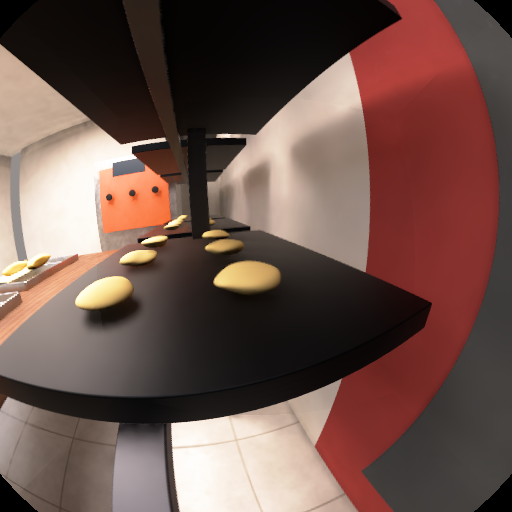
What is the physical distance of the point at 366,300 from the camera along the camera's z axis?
0.641 feet

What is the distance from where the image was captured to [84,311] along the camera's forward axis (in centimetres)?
18.0

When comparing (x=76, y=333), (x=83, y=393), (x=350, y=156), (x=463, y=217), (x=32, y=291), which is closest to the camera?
(x=83, y=393)

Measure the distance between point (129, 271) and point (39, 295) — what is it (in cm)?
87.6

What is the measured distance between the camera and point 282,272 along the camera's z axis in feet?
0.980

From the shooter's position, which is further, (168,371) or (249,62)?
(249,62)

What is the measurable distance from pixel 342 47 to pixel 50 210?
3809mm

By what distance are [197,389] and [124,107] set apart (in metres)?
0.538

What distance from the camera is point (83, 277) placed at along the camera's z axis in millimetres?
297

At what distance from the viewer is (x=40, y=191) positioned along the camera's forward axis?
1786mm

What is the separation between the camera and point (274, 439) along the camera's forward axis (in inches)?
28.55

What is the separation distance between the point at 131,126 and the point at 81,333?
0.554 m

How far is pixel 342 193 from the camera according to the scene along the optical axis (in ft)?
1.475

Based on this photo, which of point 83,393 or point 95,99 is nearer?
point 83,393

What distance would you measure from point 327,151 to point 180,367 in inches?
21.87

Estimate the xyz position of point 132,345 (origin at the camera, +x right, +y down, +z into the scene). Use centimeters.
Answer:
(-10.3, 7.5, 13.6)

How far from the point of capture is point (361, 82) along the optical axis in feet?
0.932

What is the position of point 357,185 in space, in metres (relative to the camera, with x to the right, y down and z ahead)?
(0.227, -0.157, 0.395)

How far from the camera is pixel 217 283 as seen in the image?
0.220 metres

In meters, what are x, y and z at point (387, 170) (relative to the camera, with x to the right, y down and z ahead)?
(0.251, -0.163, 0.306)

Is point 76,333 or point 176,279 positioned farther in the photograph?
point 176,279

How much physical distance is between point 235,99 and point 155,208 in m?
1.677

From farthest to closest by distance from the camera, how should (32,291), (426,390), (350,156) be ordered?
1. (32,291)
2. (350,156)
3. (426,390)
